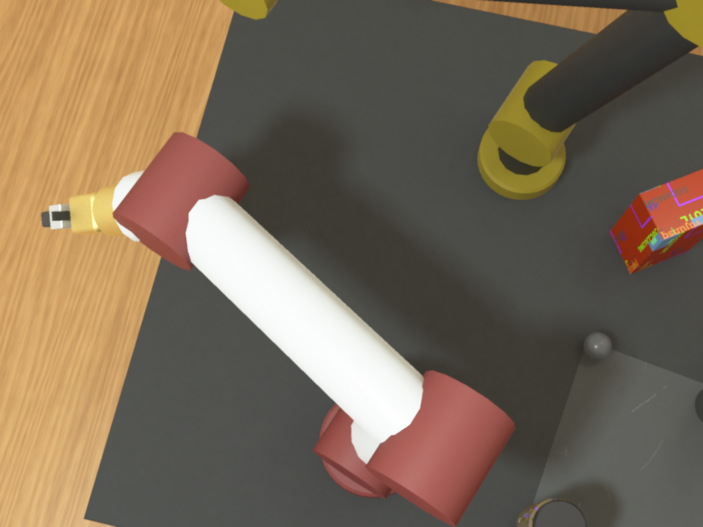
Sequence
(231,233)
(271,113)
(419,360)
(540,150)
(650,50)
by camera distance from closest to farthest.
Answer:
(650,50)
(231,233)
(540,150)
(419,360)
(271,113)

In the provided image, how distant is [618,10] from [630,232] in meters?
1.202

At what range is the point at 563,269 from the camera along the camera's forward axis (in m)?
1.439

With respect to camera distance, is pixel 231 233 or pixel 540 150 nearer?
pixel 231 233

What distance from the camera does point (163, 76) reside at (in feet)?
7.754

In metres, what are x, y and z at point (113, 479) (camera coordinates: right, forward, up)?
(-0.316, 1.356, -0.286)

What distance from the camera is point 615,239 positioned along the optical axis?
1.443 m

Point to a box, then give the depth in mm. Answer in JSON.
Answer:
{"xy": [661, 222], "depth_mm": 1293}

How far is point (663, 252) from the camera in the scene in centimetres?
137.5

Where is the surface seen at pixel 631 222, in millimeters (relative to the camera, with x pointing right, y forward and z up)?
(373, 1364, 54)

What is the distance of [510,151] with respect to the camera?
135.3 centimetres

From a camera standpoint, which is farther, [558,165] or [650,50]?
[558,165]

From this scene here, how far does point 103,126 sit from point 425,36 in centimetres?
103.5

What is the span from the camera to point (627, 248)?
141.0cm

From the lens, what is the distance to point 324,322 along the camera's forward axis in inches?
41.56

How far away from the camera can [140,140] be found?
2318 millimetres

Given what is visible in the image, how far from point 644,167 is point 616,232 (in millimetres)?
123

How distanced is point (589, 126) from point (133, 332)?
3.688 feet
